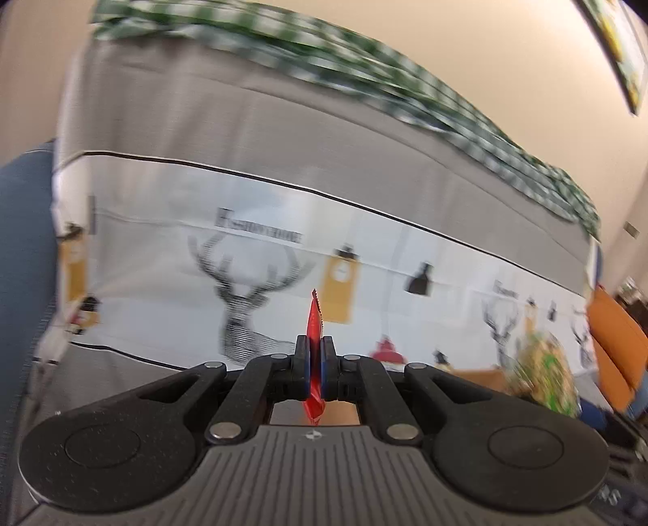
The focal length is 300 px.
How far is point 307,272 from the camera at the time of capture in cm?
48.2

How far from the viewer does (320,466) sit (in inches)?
1.97

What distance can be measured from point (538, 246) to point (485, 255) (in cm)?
26.1

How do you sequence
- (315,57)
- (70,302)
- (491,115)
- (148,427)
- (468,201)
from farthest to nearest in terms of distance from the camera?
(491,115) → (468,201) → (315,57) → (70,302) → (148,427)

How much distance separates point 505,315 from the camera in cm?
65.6

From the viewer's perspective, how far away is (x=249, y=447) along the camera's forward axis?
2.17 inches

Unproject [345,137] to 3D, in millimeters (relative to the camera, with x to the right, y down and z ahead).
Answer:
(46, -208, 435)

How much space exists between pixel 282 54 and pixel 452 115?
1.074 feet

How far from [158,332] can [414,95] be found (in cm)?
53.7

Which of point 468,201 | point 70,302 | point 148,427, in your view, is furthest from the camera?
point 468,201

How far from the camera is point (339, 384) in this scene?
0.328ft

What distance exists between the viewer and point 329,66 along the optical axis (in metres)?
0.358

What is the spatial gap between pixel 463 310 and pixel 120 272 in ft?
2.148

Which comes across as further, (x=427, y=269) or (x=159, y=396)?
(x=427, y=269)

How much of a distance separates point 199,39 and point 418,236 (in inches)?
19.25

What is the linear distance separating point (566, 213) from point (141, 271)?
110.9 centimetres

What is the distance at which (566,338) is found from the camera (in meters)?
0.785

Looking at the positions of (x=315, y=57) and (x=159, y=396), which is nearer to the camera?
(x=159, y=396)

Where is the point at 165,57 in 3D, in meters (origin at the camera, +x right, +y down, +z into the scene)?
(-0.211, -0.301, 0.303)

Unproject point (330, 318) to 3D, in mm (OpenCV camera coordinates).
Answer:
(25, 78, 499)

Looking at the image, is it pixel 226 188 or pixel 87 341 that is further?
pixel 226 188

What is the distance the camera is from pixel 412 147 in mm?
471

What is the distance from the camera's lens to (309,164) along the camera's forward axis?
0.438m
